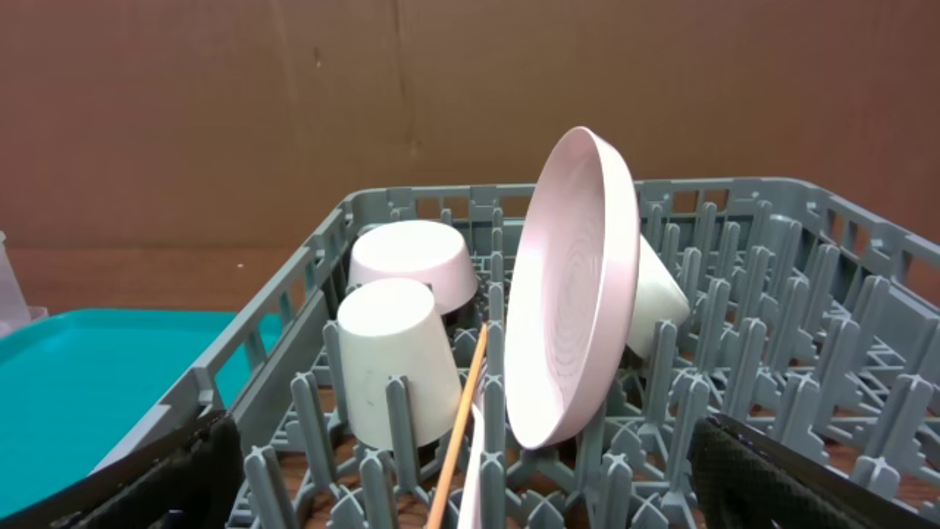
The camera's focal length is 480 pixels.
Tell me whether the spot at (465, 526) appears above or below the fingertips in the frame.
In the frame, the spot at (465, 526) is below the fingertips.
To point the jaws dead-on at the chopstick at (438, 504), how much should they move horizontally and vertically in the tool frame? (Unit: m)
Go 0.015 metres left and 0.145 metres down.
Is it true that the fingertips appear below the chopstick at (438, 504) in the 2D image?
No.
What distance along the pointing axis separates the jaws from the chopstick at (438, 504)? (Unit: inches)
Something like 3.9 inches.
